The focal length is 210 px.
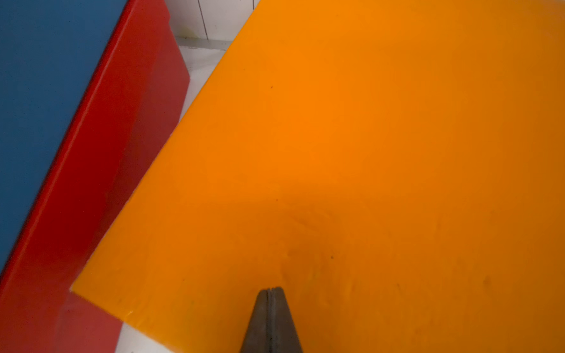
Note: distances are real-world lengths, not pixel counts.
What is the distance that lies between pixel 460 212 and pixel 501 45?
0.136 m

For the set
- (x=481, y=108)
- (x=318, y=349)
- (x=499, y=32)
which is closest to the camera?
(x=318, y=349)

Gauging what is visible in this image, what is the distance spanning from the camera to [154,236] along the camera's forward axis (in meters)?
0.111

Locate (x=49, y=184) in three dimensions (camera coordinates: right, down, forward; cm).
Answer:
(-13.6, 0.4, 11.7)

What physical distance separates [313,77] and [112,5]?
156mm

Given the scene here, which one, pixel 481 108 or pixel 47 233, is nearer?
pixel 47 233

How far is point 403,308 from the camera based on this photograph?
10.3cm

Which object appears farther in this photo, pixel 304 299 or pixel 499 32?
pixel 499 32

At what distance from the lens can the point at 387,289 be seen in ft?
0.346

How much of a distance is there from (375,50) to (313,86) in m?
0.058

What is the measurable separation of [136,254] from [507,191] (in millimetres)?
203

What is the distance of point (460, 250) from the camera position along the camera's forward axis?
11.2 centimetres

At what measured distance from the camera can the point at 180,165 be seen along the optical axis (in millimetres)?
126

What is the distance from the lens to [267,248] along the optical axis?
0.366 ft

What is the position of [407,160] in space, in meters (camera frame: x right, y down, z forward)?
(0.073, -0.009, 0.130)

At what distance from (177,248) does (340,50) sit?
0.550 feet

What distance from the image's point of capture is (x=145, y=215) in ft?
0.374

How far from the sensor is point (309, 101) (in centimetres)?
14.6

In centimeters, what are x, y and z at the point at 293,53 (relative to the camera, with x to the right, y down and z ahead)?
(0.8, -8.6, 16.3)

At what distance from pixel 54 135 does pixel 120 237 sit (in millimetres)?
72

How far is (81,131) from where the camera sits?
13.4cm

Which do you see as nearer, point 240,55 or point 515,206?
point 515,206

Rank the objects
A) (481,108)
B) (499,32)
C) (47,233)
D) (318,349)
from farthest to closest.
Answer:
(499,32)
(481,108)
(47,233)
(318,349)
